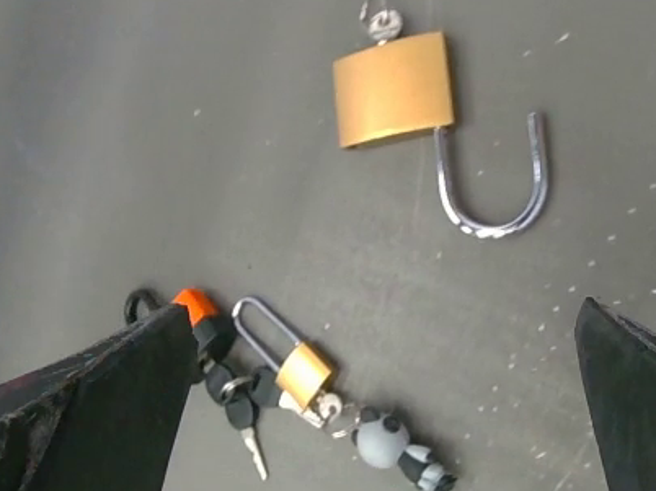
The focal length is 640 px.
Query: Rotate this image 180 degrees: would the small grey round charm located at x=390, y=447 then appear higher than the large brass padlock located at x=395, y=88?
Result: yes
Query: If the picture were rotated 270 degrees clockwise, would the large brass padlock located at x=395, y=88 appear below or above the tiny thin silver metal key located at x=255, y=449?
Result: above
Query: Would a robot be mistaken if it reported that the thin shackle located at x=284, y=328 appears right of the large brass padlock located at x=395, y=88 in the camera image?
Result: yes
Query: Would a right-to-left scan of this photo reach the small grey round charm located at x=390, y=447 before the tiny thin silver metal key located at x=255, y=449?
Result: yes
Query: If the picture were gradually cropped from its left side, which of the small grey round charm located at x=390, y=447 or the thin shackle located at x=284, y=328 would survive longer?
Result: the small grey round charm
